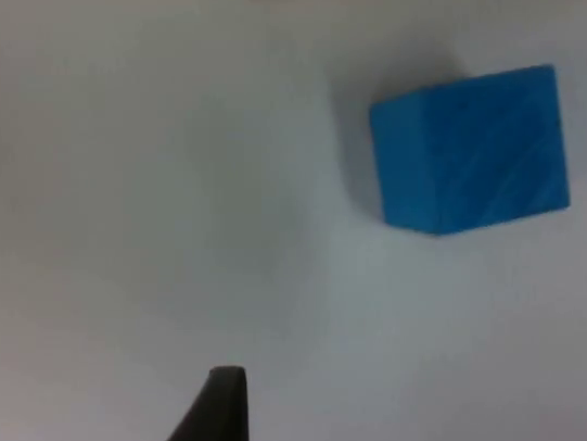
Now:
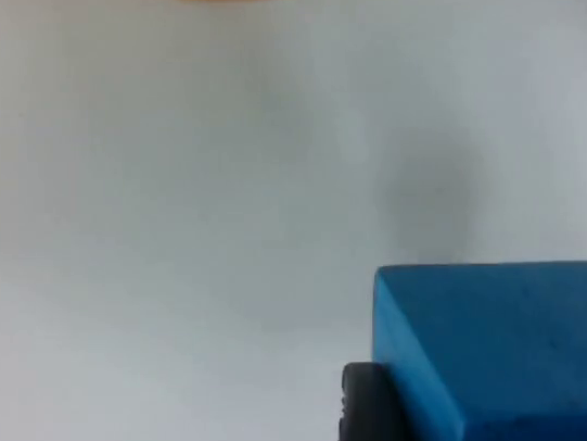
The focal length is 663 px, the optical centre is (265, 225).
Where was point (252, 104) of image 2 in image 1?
[328, 68]
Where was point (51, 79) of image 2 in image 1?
[215, 38]
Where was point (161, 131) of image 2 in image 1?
[273, 78]
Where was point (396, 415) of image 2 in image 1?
on the gripper
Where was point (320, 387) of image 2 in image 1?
[350, 265]
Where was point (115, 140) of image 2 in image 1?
[245, 80]
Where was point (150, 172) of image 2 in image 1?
[263, 103]
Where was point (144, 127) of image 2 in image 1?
[264, 74]
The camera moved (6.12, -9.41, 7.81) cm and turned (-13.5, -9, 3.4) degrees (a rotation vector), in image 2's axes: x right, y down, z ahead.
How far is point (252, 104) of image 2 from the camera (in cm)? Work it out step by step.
In image 1: (328, 68)
Lens distortion: small
Corrected for the turn = (328, 68) rotated by (13.5, 9, -3.4) degrees = (431, -125)
Shift in y = -125 - 104 = -229 px
Pixels from centre = -125 - 225 = -350 px
Depth = (focal length * move down - pixels from centre * move ahead) / shift = (663 * (-9.41) - (-350) * 7.81) / (-229) = (-6238.83 - (-2733.5)) / (-229) = -3505.33 / (-229) = 15.3 cm
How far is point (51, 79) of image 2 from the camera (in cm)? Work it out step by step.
In image 1: (215, 38)
Lens distortion: small
Corrected for the turn = (215, 38) rotated by (13.5, 9, -3.4) degrees = (303, -146)
Shift in x = 303 - 51 = 252 px
Pixels from centre = 303 - 265 = 38 px
Depth = (focal length * move right - pixels from centre * move ahead) / shift = (663 * 6.12 - 38 * 7.81) / 252 = (4057.56 - 296.78) / 252 = 3760.78 / 252 = 14.9 cm
